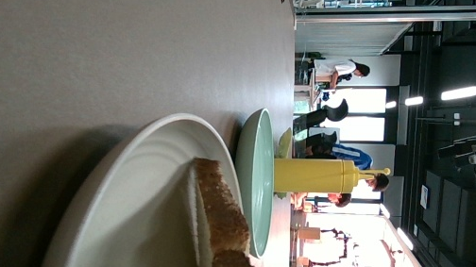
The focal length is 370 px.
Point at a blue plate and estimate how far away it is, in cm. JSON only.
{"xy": [262, 201], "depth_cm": 57.7}
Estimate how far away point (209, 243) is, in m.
0.177
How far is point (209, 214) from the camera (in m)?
0.181
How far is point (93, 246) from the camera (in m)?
0.153
